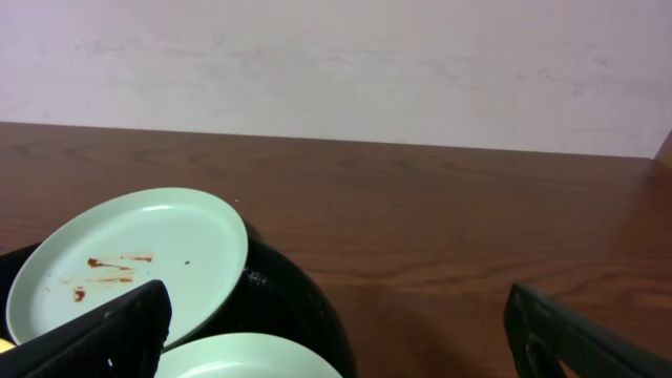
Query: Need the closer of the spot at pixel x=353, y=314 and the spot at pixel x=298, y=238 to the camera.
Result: the spot at pixel x=353, y=314
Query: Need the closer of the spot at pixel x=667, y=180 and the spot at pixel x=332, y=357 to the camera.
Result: the spot at pixel x=332, y=357
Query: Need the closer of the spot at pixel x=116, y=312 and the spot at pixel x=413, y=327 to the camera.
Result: the spot at pixel x=116, y=312
